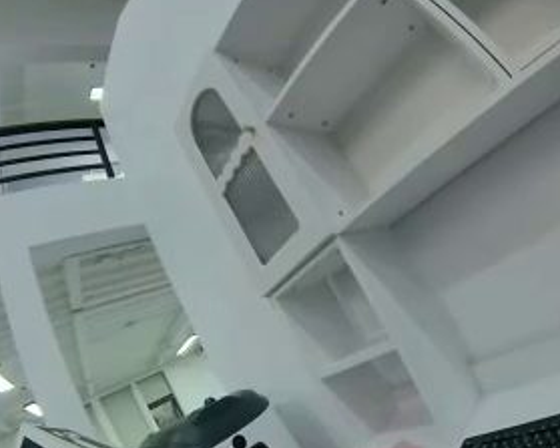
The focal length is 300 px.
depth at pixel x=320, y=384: 70 cm
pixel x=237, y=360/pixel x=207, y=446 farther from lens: Pixel x=237, y=360
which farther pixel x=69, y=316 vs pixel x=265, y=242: Pixel x=69, y=316
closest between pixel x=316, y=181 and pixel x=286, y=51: Pixel x=316, y=181
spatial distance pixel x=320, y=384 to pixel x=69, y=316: 282 cm
